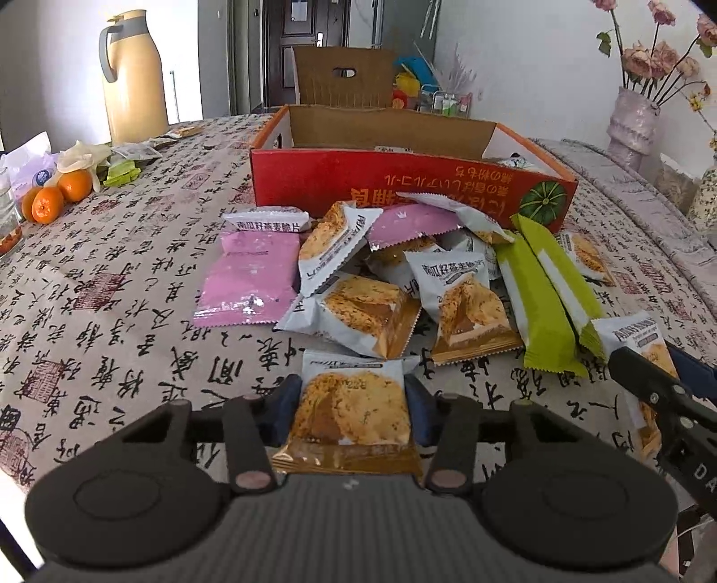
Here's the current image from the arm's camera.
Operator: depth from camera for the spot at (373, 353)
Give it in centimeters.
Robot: That's 17.0 cm.
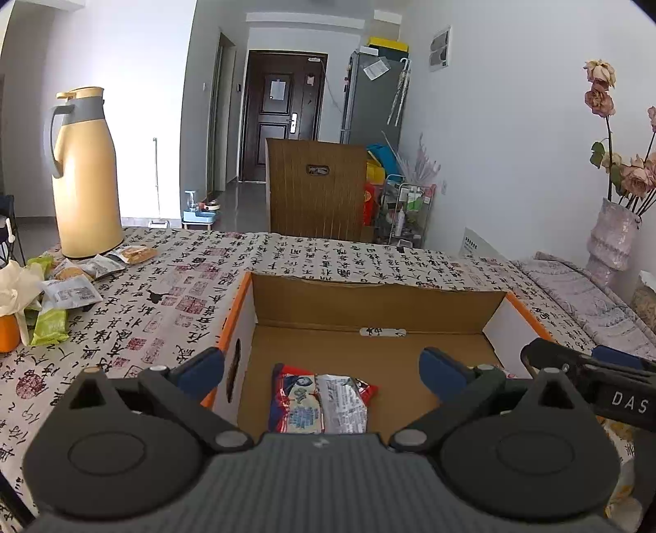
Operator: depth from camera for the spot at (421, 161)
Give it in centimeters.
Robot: That's 219.1 cm.
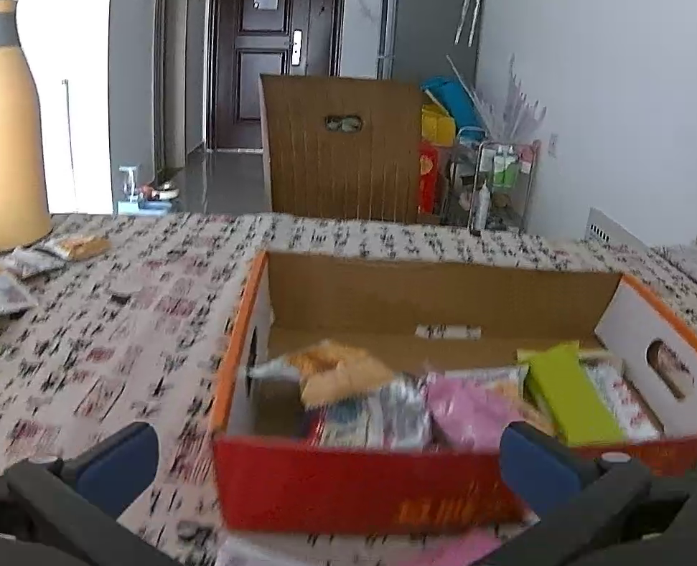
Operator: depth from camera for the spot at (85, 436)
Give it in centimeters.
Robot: That's 30.4 cm.
